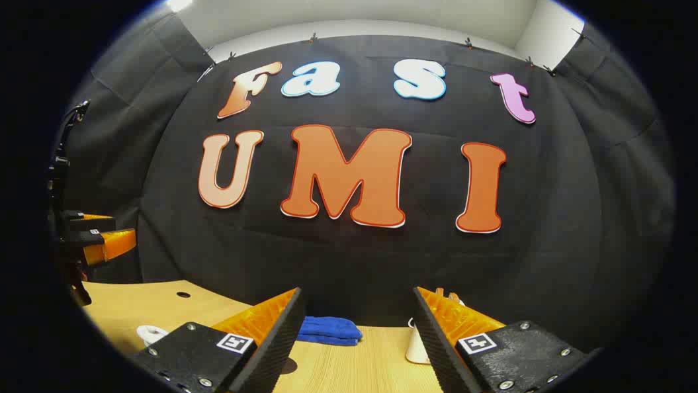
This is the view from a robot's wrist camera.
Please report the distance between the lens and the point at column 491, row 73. 633 mm
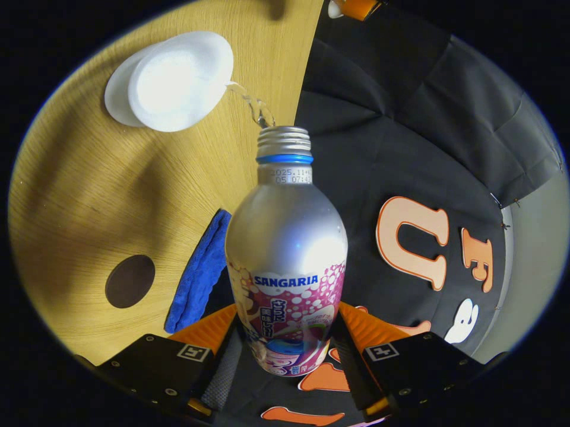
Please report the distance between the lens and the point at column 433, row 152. 542 mm
